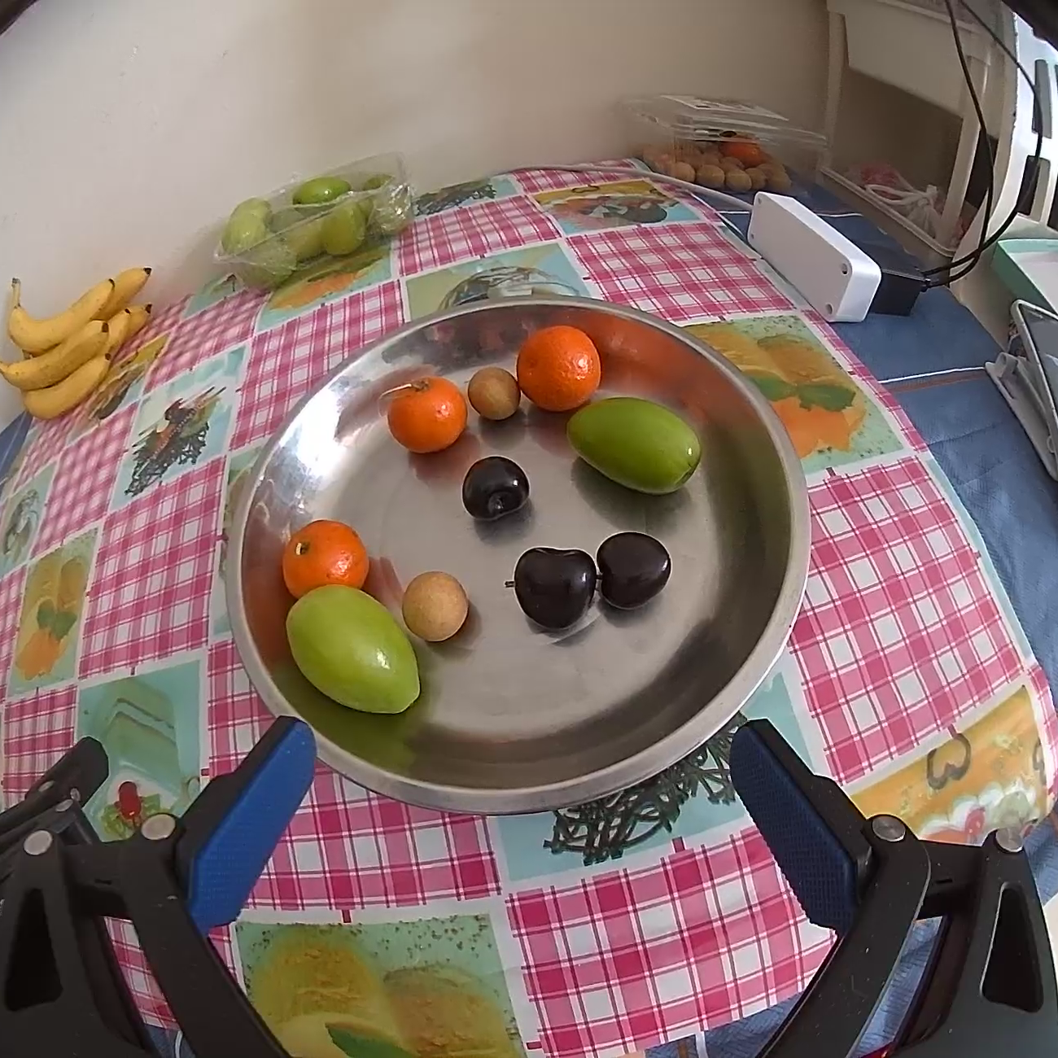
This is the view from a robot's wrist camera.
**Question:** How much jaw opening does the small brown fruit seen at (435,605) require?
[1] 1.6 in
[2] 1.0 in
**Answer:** 2

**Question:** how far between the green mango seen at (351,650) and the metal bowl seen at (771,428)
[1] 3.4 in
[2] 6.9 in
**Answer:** 2

